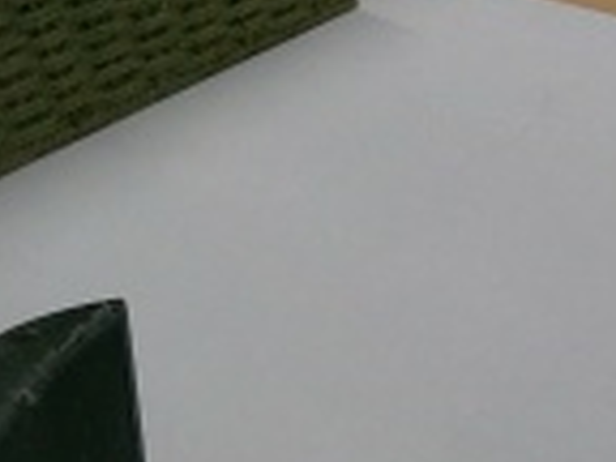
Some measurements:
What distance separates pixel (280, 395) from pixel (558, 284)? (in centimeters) 10.8
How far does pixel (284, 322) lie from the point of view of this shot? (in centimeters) 34.8
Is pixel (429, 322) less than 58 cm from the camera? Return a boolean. True
